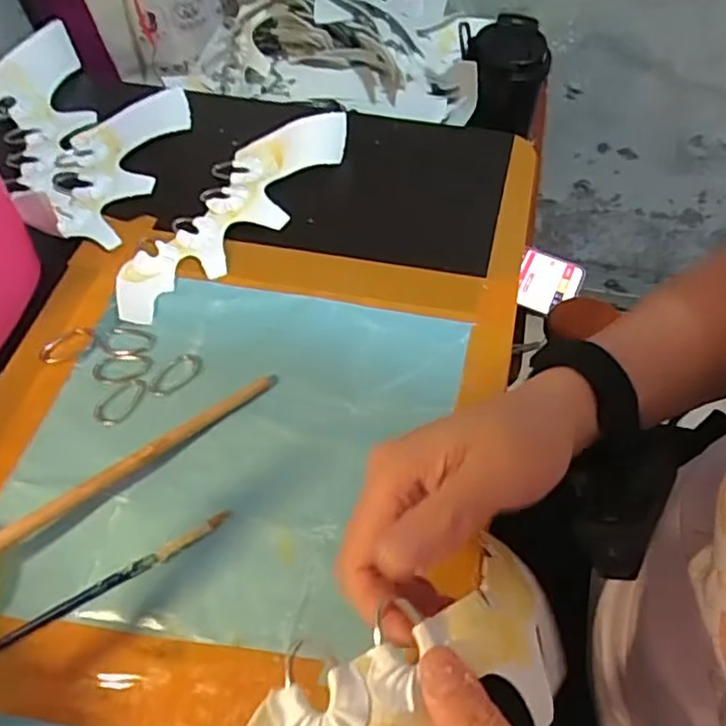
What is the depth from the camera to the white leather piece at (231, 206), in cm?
49.6
